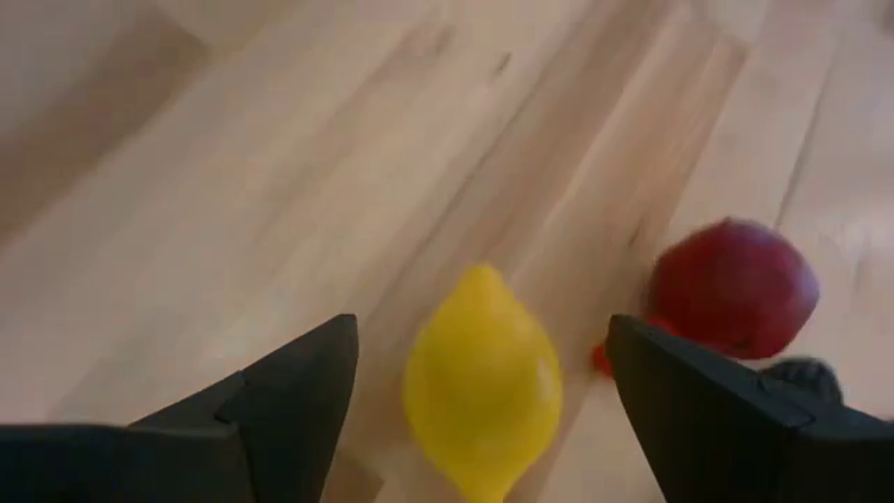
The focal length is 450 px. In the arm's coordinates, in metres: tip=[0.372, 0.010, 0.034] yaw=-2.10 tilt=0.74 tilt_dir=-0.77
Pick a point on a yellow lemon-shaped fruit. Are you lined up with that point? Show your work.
Yellow lemon-shaped fruit: at (481, 384)
Spot straight below the gripper: (484, 339)
Error right in the picture ≈ -0.001 m
Error up in the picture ≈ -0.012 m
Picture right, in the arm's axes = (cos(yaw), sin(yaw)) = (cos(-2.10), sin(-2.10)) = (-0.505, -0.863)
Picture up, in the arm's axes = (-sin(yaw), cos(yaw)) = (0.863, -0.505)
Move = error right × picture right + error up × picture up = -0.001 × (-0.505, -0.863) + (-0.012) × (0.863, -0.505) = (-0.010, 0.007) m
Target = tip + move = (0.372, 0.010) + (-0.010, 0.007) = (0.362, 0.017) m
Distance to move = √((-0.010)² + 0.007²) = 0.012 m
Lined up (within 0.02 m)? 0.012 < 0.02, so yes
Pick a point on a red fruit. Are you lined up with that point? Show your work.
Red fruit: at (734, 285)
Spot straight below the gripper: (484, 339)
Error right in the picture ≈ 0.079 m
Error up in the picture ≈ 0.018 m
Picture right, in the arm's axes = (cos(yaw), sin(yaw)) = (cos(-2.10), sin(-2.10)) = (-0.505, -0.863)
Picture up, in the arm's axes = (-sin(yaw), cos(yaw)) = (0.863, -0.505)
Move = error right × picture right + error up × picture up = 0.079 × (-0.505, -0.863) + 0.018 × (0.863, -0.505) = (-0.024, -0.077) m
Target = tip + move = (0.372, 0.010) + (-0.024, -0.077) = (0.348, -0.067) m
Distance to move = √((-0.024)² + (-0.077)²) = 0.081 m
Lined up (within 0.02 m)? 0.081 ≥ 0.02, so no
